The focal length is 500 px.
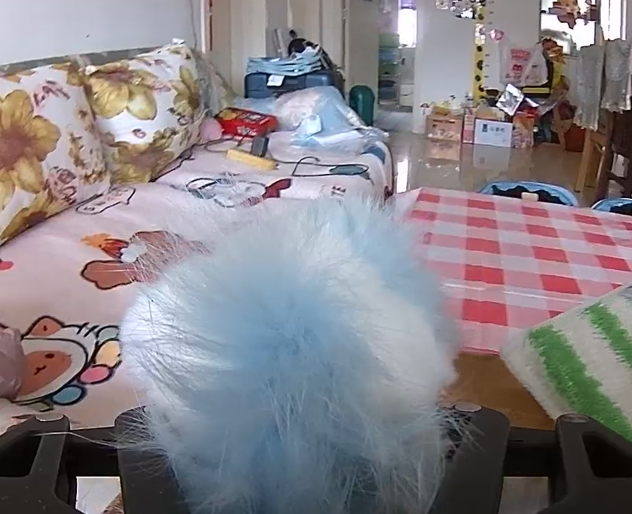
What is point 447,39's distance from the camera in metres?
3.478

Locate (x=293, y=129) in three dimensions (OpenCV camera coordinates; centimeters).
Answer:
(-7.8, -43.8, 167.5)

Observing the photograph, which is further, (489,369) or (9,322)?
(9,322)

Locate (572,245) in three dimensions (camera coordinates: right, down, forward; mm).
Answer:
(380, -18, 671)

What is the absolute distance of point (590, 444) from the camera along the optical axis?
7.9 centimetres

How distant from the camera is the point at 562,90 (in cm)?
324.5

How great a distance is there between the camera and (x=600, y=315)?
171 millimetres

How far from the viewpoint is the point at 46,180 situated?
0.834 meters

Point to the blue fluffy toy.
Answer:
[286,324]

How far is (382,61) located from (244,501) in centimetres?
481.0

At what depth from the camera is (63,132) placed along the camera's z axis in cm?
88.3

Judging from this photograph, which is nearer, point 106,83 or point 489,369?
point 489,369

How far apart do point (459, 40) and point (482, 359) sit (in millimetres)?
3739

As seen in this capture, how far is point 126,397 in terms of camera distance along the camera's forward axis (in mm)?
495

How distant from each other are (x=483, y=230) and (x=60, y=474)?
2.352ft

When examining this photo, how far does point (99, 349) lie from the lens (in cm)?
56.8

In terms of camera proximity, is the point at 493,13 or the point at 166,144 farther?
the point at 493,13

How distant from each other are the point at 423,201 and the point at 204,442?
2.591 feet
